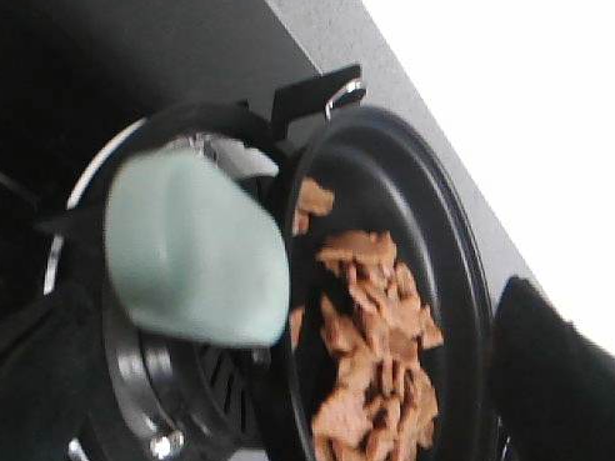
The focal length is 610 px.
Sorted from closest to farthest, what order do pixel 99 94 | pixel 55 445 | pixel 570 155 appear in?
pixel 55 445 < pixel 99 94 < pixel 570 155

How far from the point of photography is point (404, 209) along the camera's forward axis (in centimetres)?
28.5

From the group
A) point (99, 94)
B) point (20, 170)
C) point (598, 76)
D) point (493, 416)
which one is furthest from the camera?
point (598, 76)

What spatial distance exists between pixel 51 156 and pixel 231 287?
0.126m

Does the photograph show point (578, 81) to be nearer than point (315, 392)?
No

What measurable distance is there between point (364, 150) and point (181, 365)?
0.111m

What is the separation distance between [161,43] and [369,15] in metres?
0.224

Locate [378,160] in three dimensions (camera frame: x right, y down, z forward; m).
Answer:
(0.030, -0.030, 0.263)

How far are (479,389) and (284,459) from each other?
13.8 cm

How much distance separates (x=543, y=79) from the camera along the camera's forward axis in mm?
460

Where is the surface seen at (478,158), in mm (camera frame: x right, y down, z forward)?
(156, -66, 557)

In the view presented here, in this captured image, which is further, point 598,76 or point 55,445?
point 598,76

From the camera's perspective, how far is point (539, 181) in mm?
567

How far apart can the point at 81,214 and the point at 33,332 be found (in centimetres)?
9.8

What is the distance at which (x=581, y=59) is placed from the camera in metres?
0.436

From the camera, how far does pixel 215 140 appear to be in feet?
0.869

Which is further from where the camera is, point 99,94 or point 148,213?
point 99,94

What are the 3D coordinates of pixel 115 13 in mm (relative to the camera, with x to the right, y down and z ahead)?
(-77, -87, 243)

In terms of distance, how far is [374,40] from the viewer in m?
0.443

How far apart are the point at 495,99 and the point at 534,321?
0.427m

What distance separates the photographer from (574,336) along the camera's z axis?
87 mm

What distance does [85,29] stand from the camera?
0.755 ft

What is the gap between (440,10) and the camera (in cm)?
42.7
